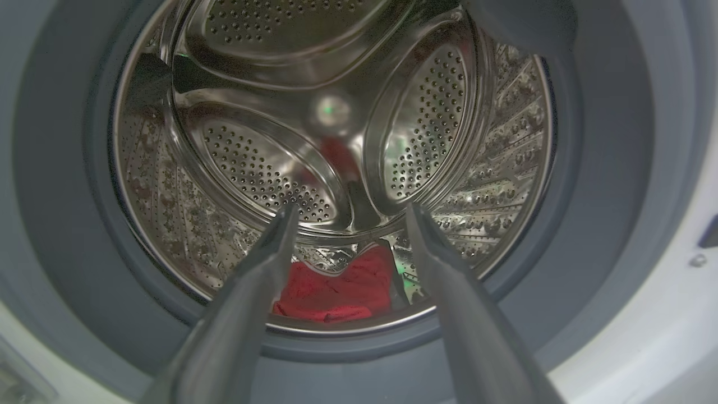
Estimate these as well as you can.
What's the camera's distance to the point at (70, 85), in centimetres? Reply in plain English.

Looking through the camera, the point at (70, 85) is about 12.0 centimetres away.

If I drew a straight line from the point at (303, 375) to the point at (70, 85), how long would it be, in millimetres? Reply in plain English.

The segment joining the point at (303, 375) and the point at (70, 85) has a length of 246 millimetres.

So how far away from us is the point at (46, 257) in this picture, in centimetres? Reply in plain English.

Measured from the camera, the point at (46, 257) is 12.3 centimetres away.

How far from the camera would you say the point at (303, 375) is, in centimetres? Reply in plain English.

The point at (303, 375) has a depth from the camera of 22.9 centimetres.

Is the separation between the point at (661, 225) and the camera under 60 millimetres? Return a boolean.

false

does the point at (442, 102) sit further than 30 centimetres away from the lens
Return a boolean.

true

